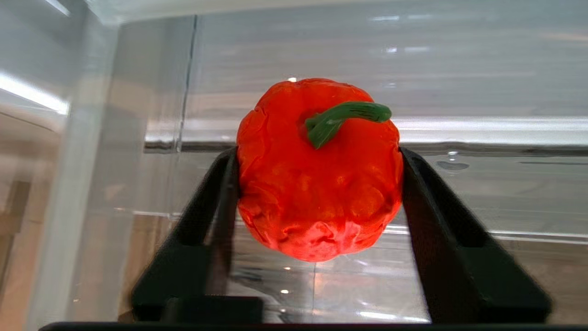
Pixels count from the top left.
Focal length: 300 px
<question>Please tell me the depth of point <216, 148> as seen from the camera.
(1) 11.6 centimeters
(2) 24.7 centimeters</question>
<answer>2</answer>
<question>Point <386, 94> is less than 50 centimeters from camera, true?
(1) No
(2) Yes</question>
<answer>2</answer>
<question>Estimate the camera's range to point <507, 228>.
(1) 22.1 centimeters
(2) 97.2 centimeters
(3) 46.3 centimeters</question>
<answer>1</answer>
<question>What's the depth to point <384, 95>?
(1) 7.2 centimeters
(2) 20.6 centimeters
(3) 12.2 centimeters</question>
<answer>2</answer>
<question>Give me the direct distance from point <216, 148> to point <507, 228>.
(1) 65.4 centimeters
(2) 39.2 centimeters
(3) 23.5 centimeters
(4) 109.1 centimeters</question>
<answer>3</answer>
